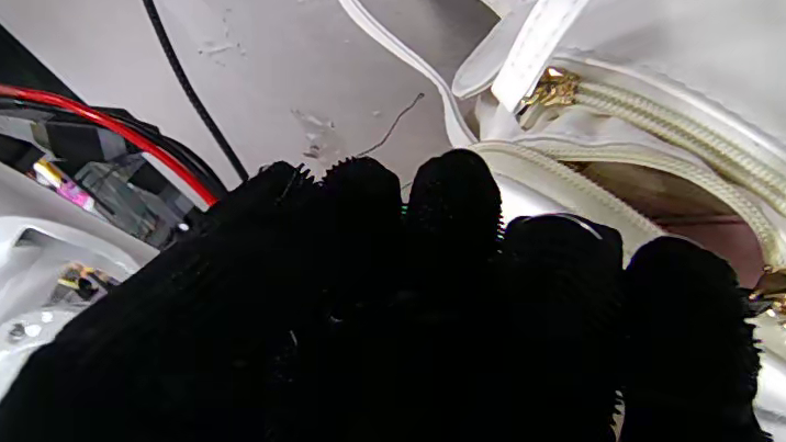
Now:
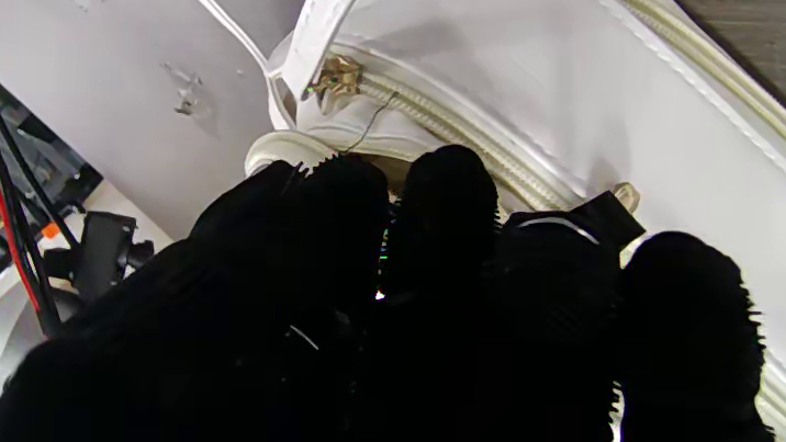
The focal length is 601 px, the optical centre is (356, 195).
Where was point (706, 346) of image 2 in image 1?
on the gripper
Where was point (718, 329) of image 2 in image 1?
on the gripper
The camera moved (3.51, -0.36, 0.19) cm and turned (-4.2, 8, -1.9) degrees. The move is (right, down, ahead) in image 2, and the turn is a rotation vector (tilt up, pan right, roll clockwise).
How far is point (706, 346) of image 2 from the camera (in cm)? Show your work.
Match in image 1: it moves with the camera, so can't triangulate
Estimated depth ≈ 9.6 cm
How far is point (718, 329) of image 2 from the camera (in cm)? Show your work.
Match in image 1: it moves with the camera, so can't triangulate
Estimated depth ≈ 9.7 cm
